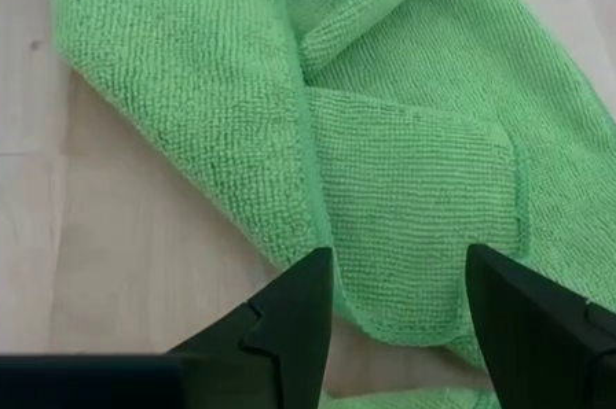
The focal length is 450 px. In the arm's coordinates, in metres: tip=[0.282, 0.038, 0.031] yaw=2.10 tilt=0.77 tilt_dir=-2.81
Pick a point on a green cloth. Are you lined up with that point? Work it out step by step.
Green cloth: at (388, 302)
Going straight down, the gripper lands at: (371, 283)
Offset right in the picture ≈ 0.005 m
Offset up in the picture ≈ -0.005 m
Picture right, in the arm's axes = (cos(yaw), sin(yaw)) = (cos(2.10), sin(2.10)) = (-0.505, 0.863)
Picture up, in the arm's axes = (-sin(yaw), cos(yaw)) = (-0.863, -0.505)
Move = offset right · picture right + offset up · picture up = 0.005 · (-0.505, 0.863) + (-0.005) · (-0.863, -0.505) = (0.002, 0.007) m
Goal = tip + move = (0.282, 0.038) + (0.002, 0.007) = (0.284, 0.045) m
Distance to move = √(0.002² + 0.007²) = 0.007 m
Lined up (within 0.02 m)? 0.007 < 0.02, so yes
